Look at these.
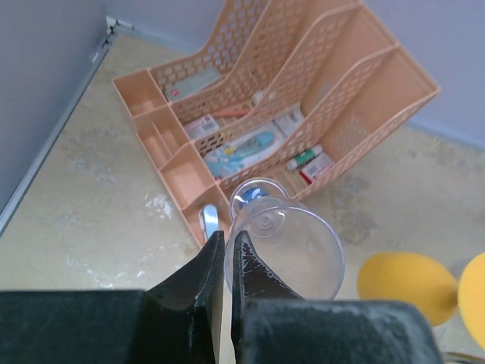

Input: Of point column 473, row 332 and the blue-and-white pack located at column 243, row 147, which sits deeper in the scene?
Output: The blue-and-white pack located at column 243, row 147
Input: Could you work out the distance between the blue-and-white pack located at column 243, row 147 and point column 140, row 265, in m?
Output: Around 0.266 m
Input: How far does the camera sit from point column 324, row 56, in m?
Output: Around 0.483 m
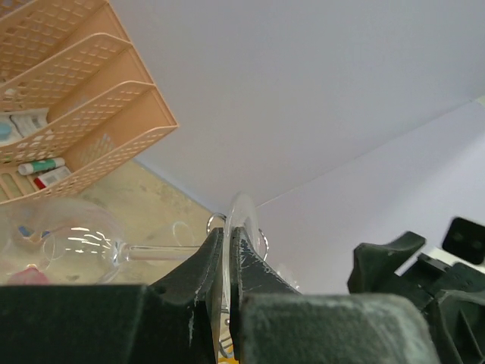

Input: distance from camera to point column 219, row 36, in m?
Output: Around 0.632 m
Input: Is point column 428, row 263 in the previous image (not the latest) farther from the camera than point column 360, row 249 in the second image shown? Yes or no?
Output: Yes
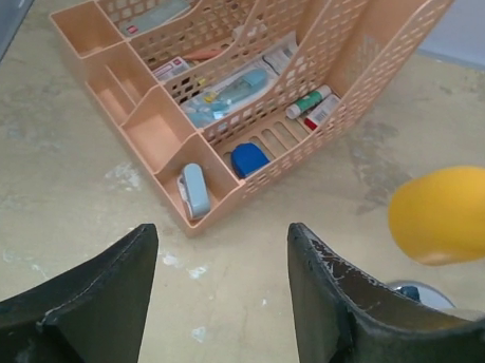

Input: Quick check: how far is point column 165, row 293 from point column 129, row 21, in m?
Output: Around 0.386 m
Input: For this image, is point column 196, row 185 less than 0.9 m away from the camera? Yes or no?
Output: Yes
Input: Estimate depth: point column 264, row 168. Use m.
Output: Around 0.474 m
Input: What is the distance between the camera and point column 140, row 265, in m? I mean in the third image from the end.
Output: Around 0.487 m
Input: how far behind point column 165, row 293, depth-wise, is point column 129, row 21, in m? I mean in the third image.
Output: Around 0.106 m
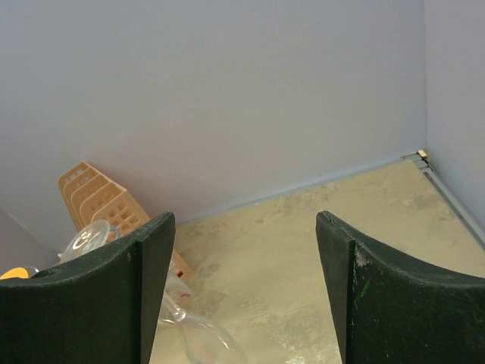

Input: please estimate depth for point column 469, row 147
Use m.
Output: Around 0.543 m
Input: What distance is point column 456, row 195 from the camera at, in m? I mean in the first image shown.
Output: Around 0.660 m
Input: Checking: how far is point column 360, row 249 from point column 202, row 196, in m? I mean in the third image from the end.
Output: Around 0.822 m
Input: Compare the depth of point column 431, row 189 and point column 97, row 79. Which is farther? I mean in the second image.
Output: Point column 431, row 189
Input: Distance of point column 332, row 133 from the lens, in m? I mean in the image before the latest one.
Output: Around 0.574 m
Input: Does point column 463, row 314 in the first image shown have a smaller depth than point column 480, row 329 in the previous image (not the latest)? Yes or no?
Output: No
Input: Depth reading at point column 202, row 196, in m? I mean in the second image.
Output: Around 1.025 m
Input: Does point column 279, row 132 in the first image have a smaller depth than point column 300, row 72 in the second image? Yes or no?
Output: Yes
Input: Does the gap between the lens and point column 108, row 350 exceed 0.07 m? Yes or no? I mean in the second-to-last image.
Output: Yes
